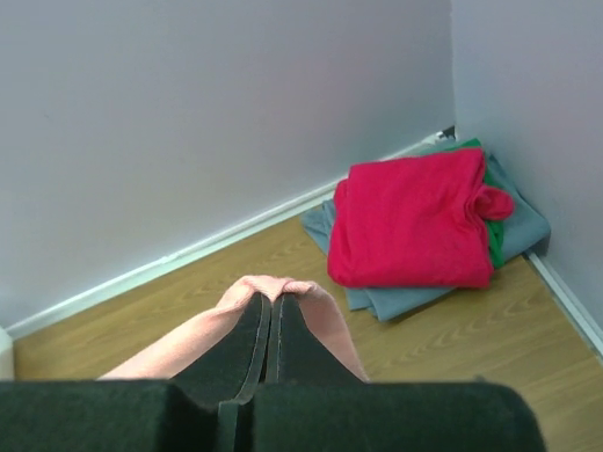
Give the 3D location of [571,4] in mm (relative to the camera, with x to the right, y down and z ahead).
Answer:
(243, -200, 416)

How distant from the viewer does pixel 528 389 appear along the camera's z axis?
53.6 cm

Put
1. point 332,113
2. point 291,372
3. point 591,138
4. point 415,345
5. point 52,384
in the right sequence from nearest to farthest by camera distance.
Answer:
point 52,384 < point 291,372 < point 591,138 < point 415,345 < point 332,113

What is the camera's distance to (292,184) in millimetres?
786

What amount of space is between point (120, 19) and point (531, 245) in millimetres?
589

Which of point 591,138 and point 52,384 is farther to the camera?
point 591,138

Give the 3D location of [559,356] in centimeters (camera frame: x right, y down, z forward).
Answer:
(31.2, 15.8, 54.7)

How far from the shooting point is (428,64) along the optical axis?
2.248 ft

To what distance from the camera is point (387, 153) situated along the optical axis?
80.2cm

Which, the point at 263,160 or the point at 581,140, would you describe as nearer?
the point at 581,140

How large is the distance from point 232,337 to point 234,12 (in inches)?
20.65

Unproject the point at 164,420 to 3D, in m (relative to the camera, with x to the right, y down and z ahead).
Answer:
(-0.011, 0.016, 0.037)

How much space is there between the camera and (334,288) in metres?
0.687

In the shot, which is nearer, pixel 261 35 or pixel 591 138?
pixel 591 138

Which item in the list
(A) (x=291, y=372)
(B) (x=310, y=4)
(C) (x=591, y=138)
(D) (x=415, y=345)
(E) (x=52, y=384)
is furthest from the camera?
(D) (x=415, y=345)

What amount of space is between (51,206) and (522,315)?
678 millimetres

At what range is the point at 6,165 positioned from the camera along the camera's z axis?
0.596 meters

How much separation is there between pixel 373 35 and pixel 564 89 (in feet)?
0.836

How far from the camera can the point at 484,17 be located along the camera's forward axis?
56.1 cm

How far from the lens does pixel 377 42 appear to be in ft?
2.071

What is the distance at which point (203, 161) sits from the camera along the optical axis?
27.22 inches

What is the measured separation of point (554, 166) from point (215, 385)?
0.580 m

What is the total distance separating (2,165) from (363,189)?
48.8 centimetres
